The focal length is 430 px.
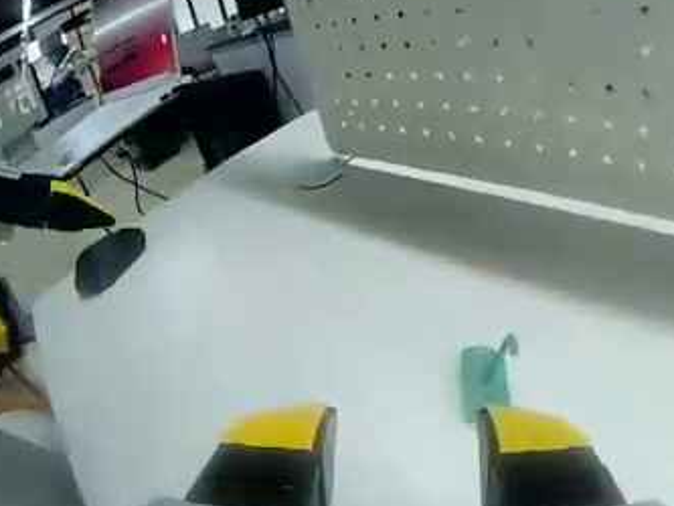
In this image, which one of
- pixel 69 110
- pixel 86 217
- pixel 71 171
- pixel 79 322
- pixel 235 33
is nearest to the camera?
pixel 86 217

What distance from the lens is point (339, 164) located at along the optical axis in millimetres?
455

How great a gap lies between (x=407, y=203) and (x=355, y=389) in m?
0.182

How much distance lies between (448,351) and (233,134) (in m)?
2.561

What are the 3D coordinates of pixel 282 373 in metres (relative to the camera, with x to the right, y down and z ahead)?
(-0.034, 0.074, 0.254)

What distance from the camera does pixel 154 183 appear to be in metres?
3.103

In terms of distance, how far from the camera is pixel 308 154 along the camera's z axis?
50.5 centimetres

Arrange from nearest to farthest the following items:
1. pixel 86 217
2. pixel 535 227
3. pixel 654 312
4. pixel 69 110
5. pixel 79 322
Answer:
pixel 654 312, pixel 86 217, pixel 535 227, pixel 79 322, pixel 69 110

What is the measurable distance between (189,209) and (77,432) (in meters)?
0.299

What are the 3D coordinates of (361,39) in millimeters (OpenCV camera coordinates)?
(17, -179, 329)

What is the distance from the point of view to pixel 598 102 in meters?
0.218

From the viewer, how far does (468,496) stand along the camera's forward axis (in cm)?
16.2

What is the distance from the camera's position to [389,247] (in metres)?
0.320

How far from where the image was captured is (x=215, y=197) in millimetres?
493

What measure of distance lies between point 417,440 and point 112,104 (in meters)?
0.826

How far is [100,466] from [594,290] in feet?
1.095

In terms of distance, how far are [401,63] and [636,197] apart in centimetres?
20.7

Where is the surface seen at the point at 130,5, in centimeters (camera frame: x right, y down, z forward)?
(-38.7, -42.0, 60.6)

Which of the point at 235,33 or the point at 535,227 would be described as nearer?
the point at 535,227

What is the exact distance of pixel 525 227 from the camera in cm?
28.9

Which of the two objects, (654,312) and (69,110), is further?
(69,110)

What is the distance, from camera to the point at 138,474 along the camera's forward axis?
218mm

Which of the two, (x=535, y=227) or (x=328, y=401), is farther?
(x=535, y=227)
